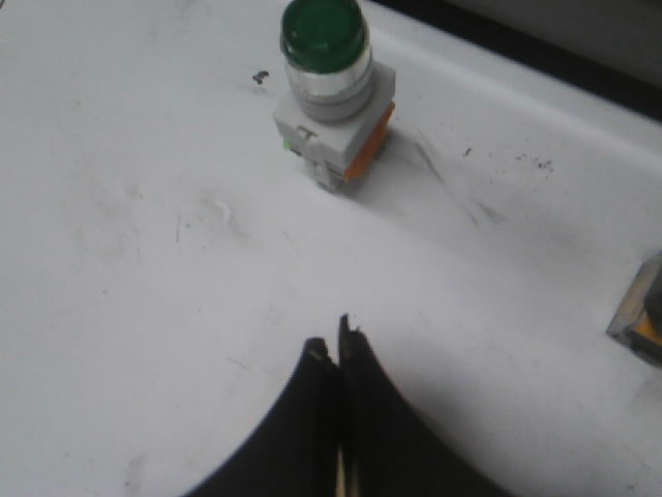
Check whether the distance from the camera to the surface at (538, 67) is below 40 cm.
Yes

Check whether the distance from the camera to the surface at (600, 42) is below 30 cm.
Yes

Check whether the distance from the camera to the surface at (211, 239) is below 47 cm.
Yes

Check whether the distance from the camera to the surface at (301, 412) is below 13 cm.
Yes

Check whether the distance from the camera to the surface at (297, 397) is below 10 cm.
Yes

